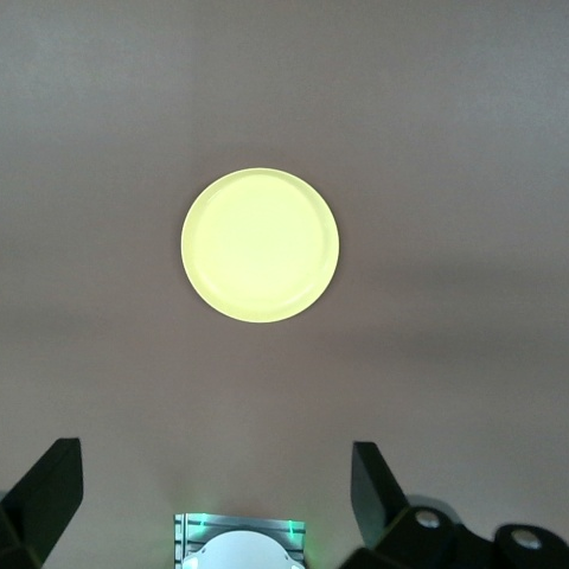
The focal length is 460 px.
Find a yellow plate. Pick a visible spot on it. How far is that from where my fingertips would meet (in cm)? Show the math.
Where the fingertips would meet: at (221, 453), depth ≈ 16.4 cm
Yellow plate: at (261, 234), depth ≈ 55.0 cm
Forward = object depth − fingertip depth = 55.0 − 16.4 = 38.6 cm
Right of the fingertips ≈ 2.2 cm
Down from the fingertips ≈ -12.2 cm
Distance = √(forward² + right² + down²) = √(38.6² + 2.2² + (-12.2)²) = 40.5 cm
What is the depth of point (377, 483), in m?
0.12
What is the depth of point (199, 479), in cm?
66.2
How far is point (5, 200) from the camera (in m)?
0.55
